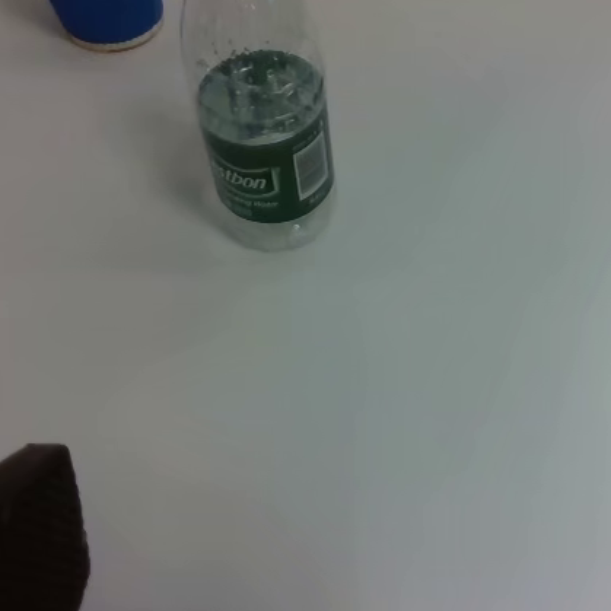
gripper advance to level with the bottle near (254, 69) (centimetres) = 27.2
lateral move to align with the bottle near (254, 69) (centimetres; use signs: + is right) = -7.5
